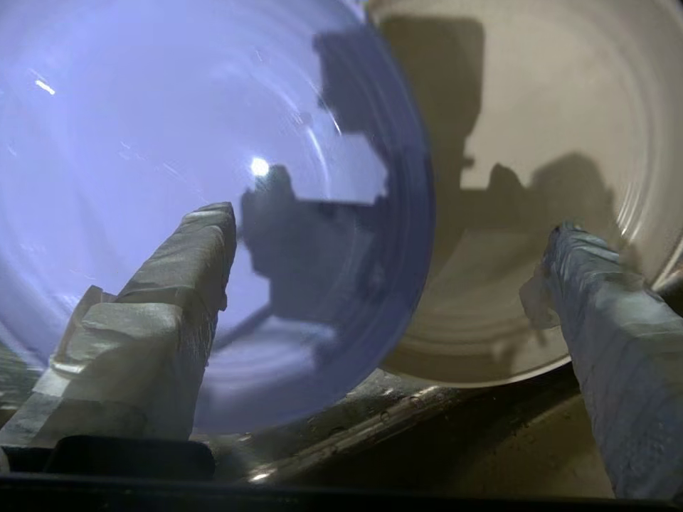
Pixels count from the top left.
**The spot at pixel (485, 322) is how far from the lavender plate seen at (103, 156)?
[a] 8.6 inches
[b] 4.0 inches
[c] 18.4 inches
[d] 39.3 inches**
[a]

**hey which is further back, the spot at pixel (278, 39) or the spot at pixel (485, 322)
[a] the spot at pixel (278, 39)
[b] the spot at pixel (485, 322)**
[b]

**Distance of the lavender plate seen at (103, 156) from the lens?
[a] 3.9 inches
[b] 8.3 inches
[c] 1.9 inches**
[b]

